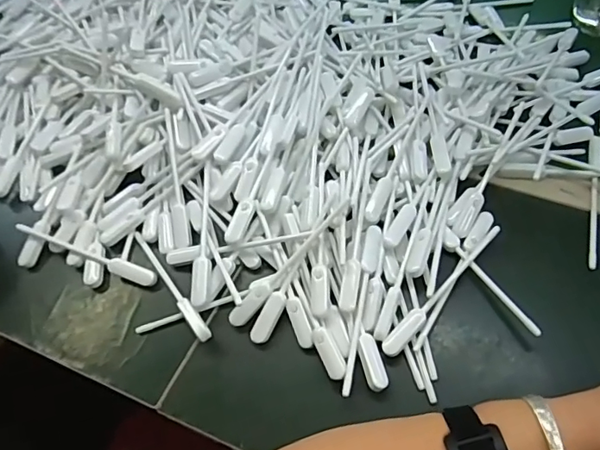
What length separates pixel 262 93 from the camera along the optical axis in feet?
1.702

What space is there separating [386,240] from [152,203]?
0.235 meters

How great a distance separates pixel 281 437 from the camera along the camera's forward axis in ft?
1.334

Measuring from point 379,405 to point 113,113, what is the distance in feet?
1.273

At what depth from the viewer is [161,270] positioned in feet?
1.561

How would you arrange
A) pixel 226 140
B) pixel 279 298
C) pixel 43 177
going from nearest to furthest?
1. pixel 279 298
2. pixel 226 140
3. pixel 43 177

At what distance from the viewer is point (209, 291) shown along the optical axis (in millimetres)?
450

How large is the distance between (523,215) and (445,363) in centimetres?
15.2

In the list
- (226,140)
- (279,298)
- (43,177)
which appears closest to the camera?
(279,298)

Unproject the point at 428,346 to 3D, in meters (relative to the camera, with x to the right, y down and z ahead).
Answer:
(0.105, 0.098, 0.392)

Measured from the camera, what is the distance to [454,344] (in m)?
0.390

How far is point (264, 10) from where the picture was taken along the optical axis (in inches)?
23.53

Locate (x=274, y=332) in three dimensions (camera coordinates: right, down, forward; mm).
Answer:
(-19, 91, 433)

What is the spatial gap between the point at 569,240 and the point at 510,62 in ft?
0.695

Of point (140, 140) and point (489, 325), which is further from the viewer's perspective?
point (140, 140)

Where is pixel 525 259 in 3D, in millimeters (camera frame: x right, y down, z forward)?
(193, 29, 404)

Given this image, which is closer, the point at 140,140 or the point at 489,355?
the point at 489,355

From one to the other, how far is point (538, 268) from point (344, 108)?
9.29 inches

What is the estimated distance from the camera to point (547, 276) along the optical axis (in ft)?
1.305

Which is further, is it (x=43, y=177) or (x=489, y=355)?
(x=43, y=177)

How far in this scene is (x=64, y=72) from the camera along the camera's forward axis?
0.599 meters

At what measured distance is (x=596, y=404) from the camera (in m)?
0.281

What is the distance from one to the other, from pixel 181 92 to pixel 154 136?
5.5 centimetres
